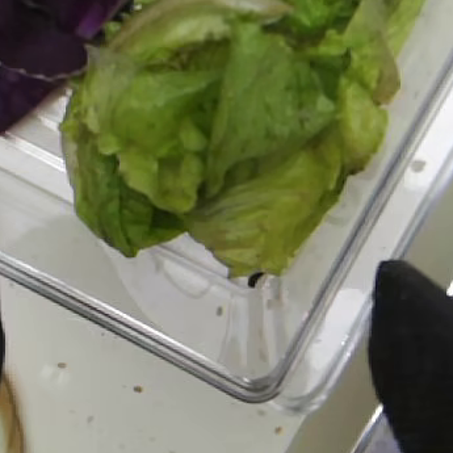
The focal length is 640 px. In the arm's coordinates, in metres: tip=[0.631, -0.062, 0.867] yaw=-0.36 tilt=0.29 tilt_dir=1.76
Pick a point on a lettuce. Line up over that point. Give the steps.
Lettuce: pixel (238, 128)
Going straight down, the gripper lands at: (221, 214)
Offset right in the image ≈ 0.005 m
Offset up in the image ≈ 0.029 m
Image right, in the arm's axes = (cos(yaw), sin(yaw)) = (cos(-0.36), sin(-0.36)) = (0.936, -0.352)
Image up, in the arm's axes = (-sin(yaw), cos(yaw)) = (0.352, 0.936)
Move = offset right × image right + offset up × image up = 0.005 × (0.936, -0.352) + 0.029 × (0.352, 0.936) = (0.015, 0.025) m
Target = tip + move = (0.631, -0.062) + (0.015, 0.025) = (0.646, -0.037) m
Length of the move = √(0.015² + 0.025²) = 0.029 m
Lined up to begin with (within 0.02 m)? 0.029 ≥ 0.02, so no
